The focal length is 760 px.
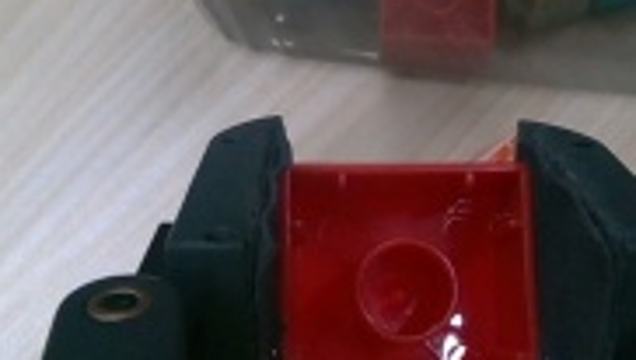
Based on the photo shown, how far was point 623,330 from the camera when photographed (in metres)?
0.075

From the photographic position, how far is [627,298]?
7.4cm

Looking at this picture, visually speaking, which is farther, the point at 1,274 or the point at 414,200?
the point at 1,274

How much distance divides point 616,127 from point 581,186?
0.150 meters

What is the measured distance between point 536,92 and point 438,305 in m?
0.151

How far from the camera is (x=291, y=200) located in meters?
0.098

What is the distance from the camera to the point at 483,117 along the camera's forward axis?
226 mm

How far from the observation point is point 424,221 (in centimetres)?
9.8

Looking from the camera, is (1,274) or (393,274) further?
(1,274)

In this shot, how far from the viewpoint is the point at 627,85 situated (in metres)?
0.222

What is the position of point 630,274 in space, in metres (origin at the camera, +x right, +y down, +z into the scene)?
(0.030, 0.009, 0.073)

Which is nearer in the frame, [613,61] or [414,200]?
[414,200]

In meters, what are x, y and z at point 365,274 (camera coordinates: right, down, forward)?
(0.006, 0.011, 0.093)

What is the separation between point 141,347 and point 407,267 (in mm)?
38

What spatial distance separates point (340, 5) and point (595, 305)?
140 millimetres

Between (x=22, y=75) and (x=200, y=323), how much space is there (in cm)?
19.7

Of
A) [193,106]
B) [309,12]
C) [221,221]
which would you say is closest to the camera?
[221,221]

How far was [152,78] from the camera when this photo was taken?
0.242m

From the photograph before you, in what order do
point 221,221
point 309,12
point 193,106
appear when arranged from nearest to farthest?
1. point 221,221
2. point 309,12
3. point 193,106

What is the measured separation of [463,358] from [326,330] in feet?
0.055

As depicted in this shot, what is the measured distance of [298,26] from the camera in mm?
218

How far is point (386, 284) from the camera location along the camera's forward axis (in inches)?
3.71

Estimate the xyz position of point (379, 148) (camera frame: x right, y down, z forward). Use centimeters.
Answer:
(1.8, -1.0, 22.6)
